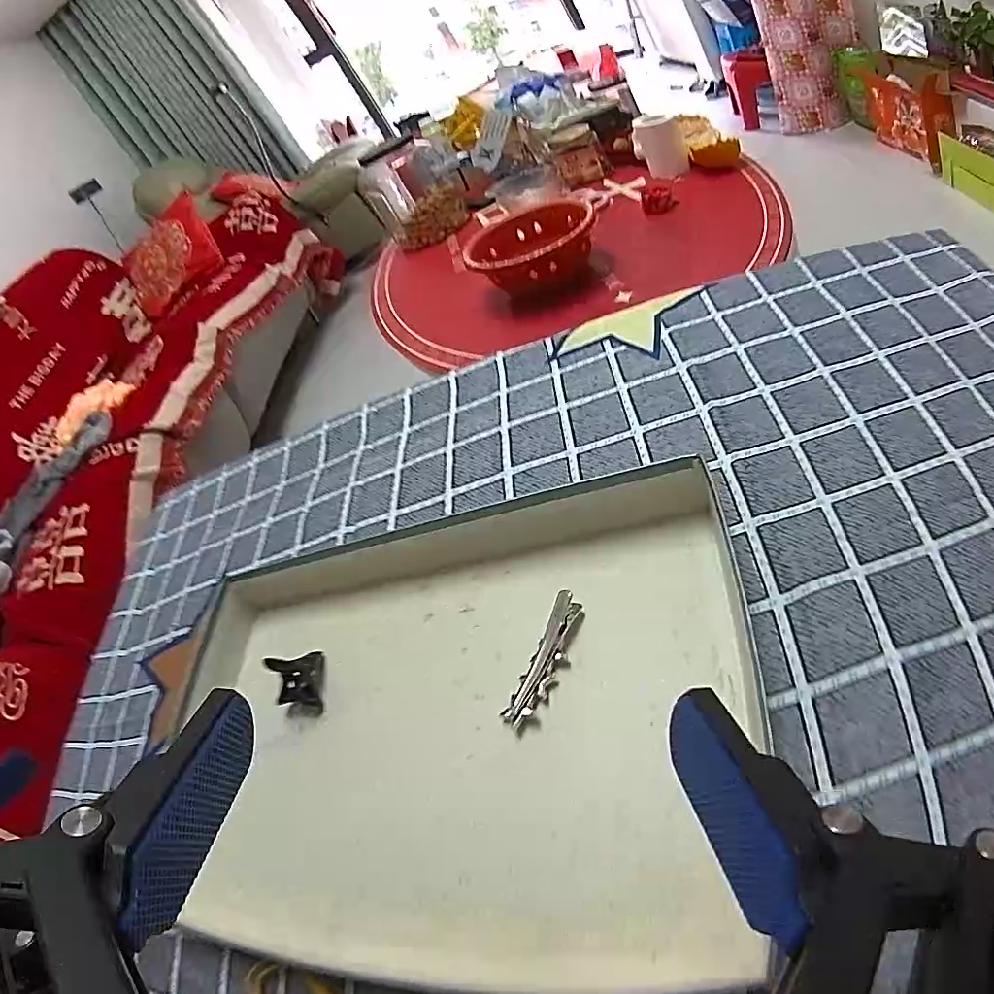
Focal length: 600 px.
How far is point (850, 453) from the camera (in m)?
0.246
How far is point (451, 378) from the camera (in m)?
0.447
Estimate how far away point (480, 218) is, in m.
1.010
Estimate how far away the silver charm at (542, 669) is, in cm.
26.8
